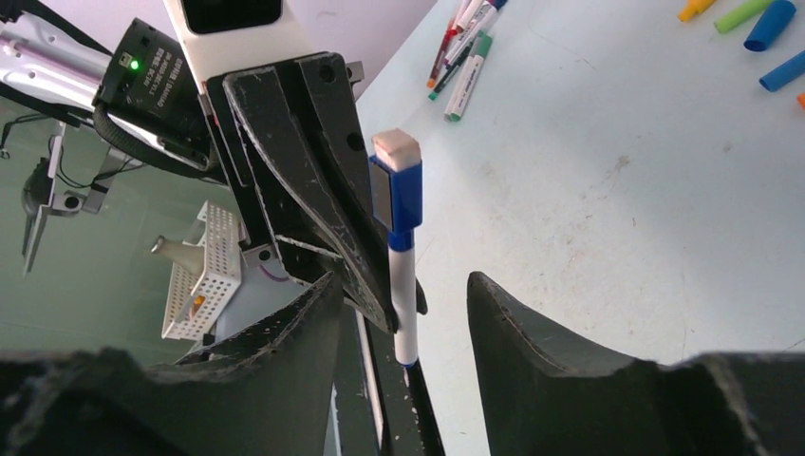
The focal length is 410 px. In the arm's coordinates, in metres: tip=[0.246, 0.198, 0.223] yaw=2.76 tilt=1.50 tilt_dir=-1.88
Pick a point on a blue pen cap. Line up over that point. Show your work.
Blue pen cap: pixel (773, 23)
Going straight down, the gripper lands at: (403, 277)
Error right in the picture ~ 0.162 m
Error up in the picture ~ 0.206 m
Picture right, in the arm's axes = (cos(yaw), sin(yaw)) = (cos(2.76), sin(2.76)) = (-0.928, 0.372)
Picture up, in the arm's axes = (-sin(yaw), cos(yaw)) = (-0.372, -0.928)
Move = error right * picture right + error up * picture up = 0.162 * (-0.928, 0.372) + 0.206 * (-0.372, -0.928) = (-0.227, -0.131) m
Goal = tip + move = (0.246, 0.198) + (-0.227, -0.131) = (0.019, 0.067) m
Distance to move = sqrt((-0.227)**2 + (-0.131)**2) = 0.262 m
Already lined up (within 0.02 m)? 0.262 >= 0.02, so no
